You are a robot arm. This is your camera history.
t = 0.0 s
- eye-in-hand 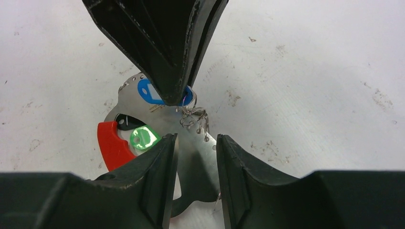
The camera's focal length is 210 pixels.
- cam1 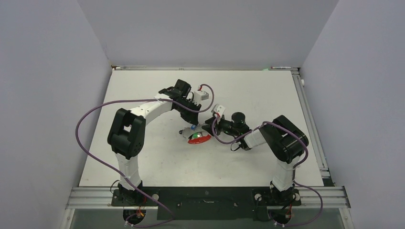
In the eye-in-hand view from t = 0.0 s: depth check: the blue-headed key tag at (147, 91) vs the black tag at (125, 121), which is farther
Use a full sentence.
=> Checking the blue-headed key tag at (147, 91) against the black tag at (125, 121), the farther from the camera turns out to be the black tag.
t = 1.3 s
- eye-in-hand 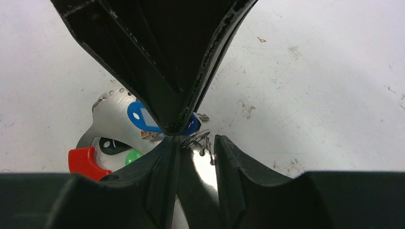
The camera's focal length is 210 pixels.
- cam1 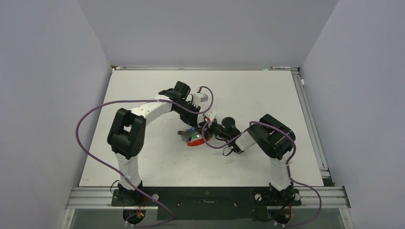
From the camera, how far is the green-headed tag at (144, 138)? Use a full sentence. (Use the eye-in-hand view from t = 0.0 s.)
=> Looking through the camera, the green-headed tag at (144, 138) is about 18.8 centimetres away.
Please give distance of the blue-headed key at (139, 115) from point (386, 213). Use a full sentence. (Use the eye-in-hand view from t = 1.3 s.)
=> The straight-line distance between the blue-headed key at (139, 115) and point (386, 213) is 12.7 centimetres.
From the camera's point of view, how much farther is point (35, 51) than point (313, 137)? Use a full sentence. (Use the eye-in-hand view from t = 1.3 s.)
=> The difference in camera distance, point (35, 51) minus point (313, 137), is 3.9 centimetres.
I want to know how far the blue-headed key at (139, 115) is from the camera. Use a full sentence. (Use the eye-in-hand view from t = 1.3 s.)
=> By my estimate, the blue-headed key at (139, 115) is 13.7 centimetres from the camera.
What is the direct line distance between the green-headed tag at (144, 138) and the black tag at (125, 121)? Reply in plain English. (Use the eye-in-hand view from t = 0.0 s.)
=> Straight-line distance, the green-headed tag at (144, 138) to the black tag at (125, 121): 2.8 centimetres.
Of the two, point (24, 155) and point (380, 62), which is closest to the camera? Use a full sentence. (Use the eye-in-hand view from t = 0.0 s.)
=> Looking at point (24, 155) and point (380, 62), what sits nearer the lens is point (24, 155).
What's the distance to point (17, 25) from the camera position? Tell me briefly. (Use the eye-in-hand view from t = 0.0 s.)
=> The distance between the lens and point (17, 25) is 29.2 centimetres.
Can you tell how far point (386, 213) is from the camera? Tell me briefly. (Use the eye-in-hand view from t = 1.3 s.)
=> The depth of point (386, 213) is 3.0 centimetres.
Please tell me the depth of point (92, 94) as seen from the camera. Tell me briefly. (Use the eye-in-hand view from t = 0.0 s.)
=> The camera is separated from point (92, 94) by 23.3 centimetres.
